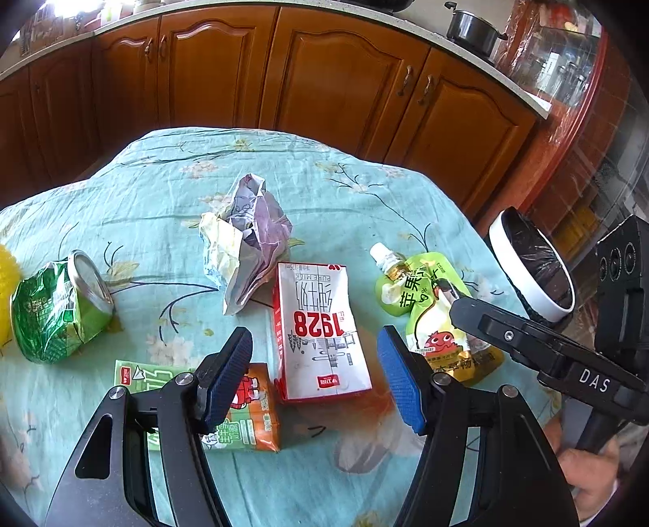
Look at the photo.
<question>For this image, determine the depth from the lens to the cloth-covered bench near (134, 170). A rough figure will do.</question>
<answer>Roughly 23 cm.</answer>
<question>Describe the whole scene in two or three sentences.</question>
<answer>Several pieces of packaging, including a crushed green can, a crumpled wrapper, two cartons and a spouted pouch, lie on a light blue floral cloth. Black gripper jaws with blue pads reach in from the bottom, and a person's hand is visible at the lower right. Brown kitchen cupboards stand behind, with a black-and-white bin to the right.</answer>
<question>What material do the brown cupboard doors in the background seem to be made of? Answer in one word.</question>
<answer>Wood</answer>
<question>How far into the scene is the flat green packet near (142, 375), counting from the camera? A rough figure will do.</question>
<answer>Roughly 10 cm.</answer>
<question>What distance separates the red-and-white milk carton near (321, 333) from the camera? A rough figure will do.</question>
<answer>Roughly 14 cm.</answer>
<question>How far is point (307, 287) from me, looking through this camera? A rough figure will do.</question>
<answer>Roughly 15 cm.</answer>
